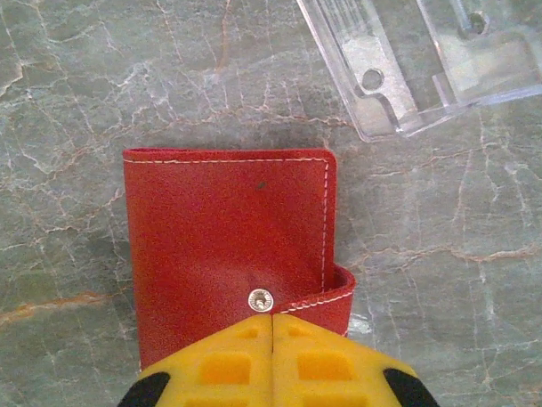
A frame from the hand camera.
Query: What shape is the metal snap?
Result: Round
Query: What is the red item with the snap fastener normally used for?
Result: It is normally used for carrying cards or money.
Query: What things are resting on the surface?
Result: A red wallet and a clear plastic object
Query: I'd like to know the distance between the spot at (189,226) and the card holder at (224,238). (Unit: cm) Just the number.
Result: 1.3
